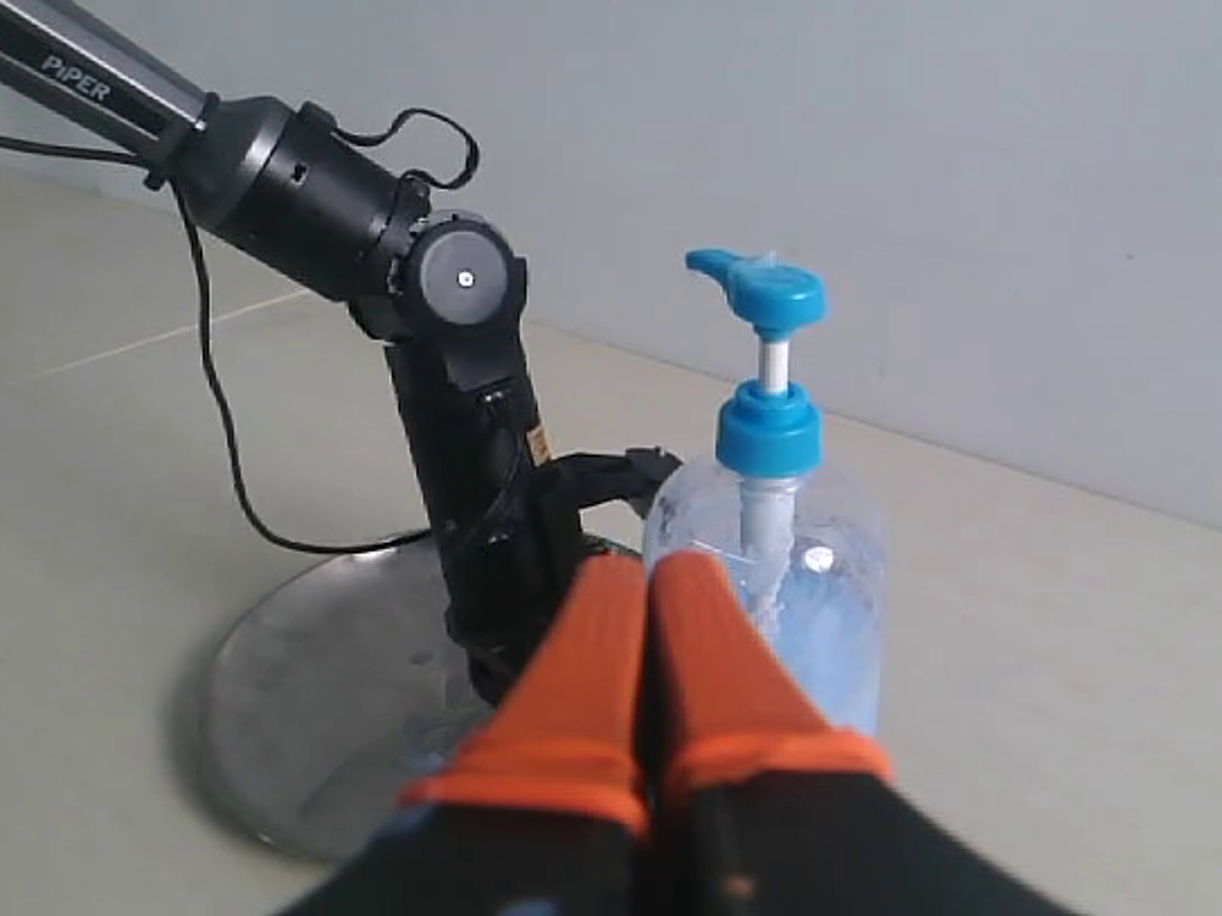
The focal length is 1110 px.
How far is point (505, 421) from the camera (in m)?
0.46
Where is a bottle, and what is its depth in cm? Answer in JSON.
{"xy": [788, 523], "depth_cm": 38.4}
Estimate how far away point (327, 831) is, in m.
0.48
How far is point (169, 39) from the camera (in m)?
1.19
